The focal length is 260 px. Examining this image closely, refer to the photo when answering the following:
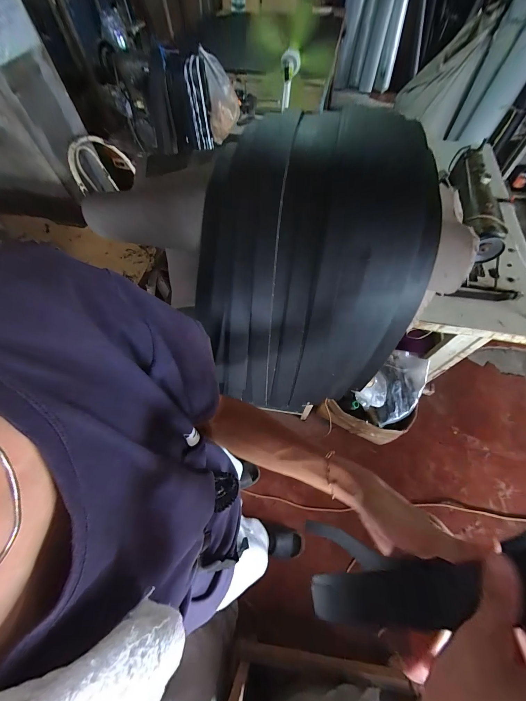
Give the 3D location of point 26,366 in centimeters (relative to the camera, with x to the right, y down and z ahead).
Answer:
(-15.0, 1.0, 16.7)

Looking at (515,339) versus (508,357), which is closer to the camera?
(515,339)

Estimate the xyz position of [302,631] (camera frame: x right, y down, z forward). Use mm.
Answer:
(162, 1142, 1066)

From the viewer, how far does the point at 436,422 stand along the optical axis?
4.871ft

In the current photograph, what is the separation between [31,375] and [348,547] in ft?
4.551

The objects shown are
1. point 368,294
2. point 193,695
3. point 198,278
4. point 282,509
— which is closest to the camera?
point 368,294

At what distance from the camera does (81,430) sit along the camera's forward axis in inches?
7.15

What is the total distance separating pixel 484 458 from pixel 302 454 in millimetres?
1616

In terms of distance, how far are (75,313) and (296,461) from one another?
27.6cm

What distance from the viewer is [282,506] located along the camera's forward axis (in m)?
1.286

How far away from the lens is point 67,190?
1206 millimetres

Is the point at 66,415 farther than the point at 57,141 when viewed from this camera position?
No

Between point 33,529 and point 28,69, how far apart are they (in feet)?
5.617

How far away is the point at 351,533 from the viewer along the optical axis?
1.166 metres

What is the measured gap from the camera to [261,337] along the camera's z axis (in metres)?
0.463

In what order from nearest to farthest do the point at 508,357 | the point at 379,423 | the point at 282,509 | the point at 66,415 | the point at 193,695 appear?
1. the point at 66,415
2. the point at 193,695
3. the point at 379,423
4. the point at 282,509
5. the point at 508,357

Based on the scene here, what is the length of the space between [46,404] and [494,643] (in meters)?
0.312

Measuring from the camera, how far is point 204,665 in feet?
2.676

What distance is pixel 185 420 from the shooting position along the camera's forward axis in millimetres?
292

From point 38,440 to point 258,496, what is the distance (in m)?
1.345

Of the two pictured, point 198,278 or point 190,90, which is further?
point 190,90

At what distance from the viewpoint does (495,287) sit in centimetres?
95.0

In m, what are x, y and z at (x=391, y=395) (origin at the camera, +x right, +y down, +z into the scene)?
(0.573, 0.200, 1.173)
